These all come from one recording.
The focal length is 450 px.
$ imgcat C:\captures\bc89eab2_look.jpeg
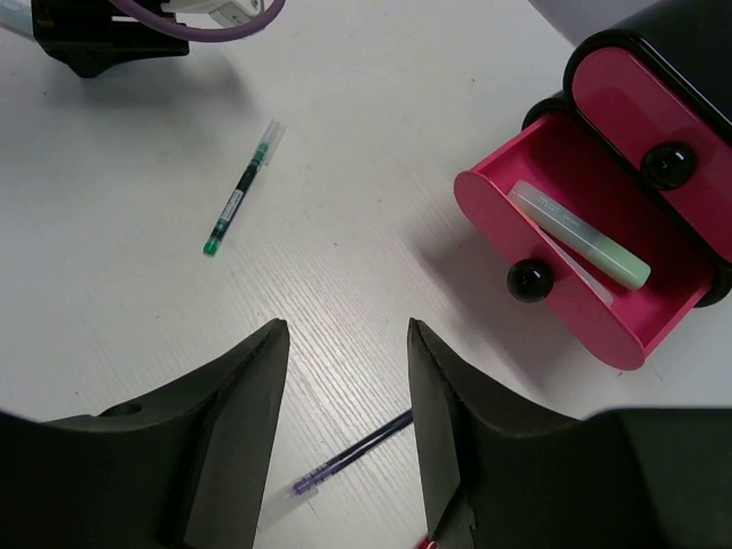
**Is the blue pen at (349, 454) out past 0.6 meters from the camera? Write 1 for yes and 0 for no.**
0

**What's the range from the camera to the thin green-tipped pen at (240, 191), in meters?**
Approximately 0.373 meters

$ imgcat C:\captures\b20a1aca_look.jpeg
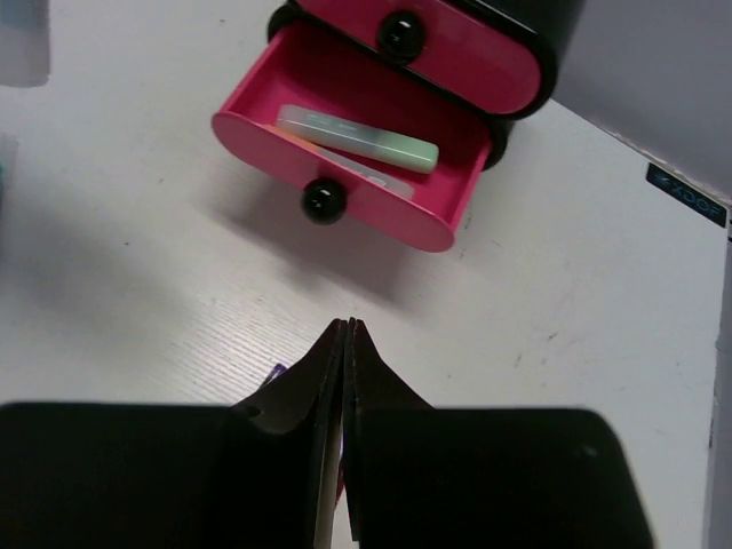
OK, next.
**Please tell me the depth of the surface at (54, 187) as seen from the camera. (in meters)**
Approximately 0.338 meters

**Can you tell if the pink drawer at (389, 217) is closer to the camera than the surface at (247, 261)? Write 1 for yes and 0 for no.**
1

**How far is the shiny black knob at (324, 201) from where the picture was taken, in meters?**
Approximately 0.285 meters

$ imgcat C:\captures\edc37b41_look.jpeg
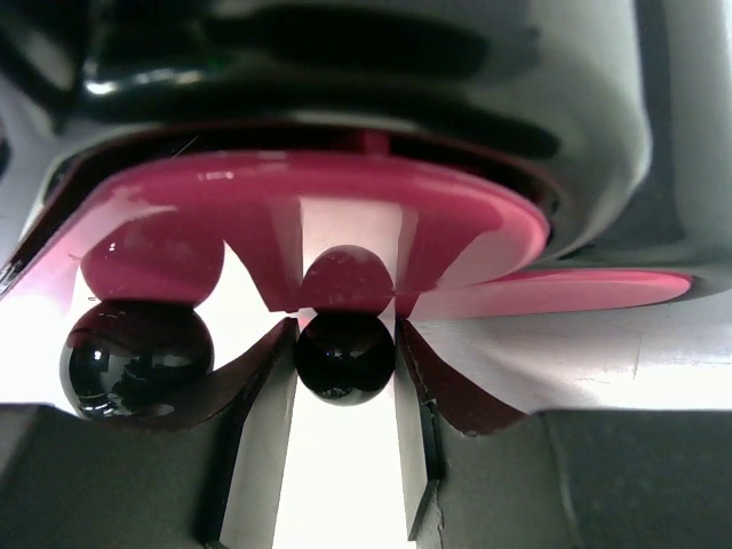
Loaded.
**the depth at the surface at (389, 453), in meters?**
Approximately 0.165 meters

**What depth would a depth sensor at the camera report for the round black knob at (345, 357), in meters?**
Approximately 0.125 meters

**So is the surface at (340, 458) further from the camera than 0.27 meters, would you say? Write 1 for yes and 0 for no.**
0

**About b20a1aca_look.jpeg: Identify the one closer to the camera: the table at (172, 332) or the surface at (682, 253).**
The table at (172, 332)

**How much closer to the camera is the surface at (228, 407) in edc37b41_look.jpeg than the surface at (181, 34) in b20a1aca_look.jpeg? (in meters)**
0.352 meters

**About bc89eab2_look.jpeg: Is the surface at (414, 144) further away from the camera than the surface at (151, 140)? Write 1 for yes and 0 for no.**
1

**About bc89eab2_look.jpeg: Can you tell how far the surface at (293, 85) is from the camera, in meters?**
Approximately 0.435 meters

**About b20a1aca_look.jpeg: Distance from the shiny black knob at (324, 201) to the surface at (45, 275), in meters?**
Approximately 0.205 meters

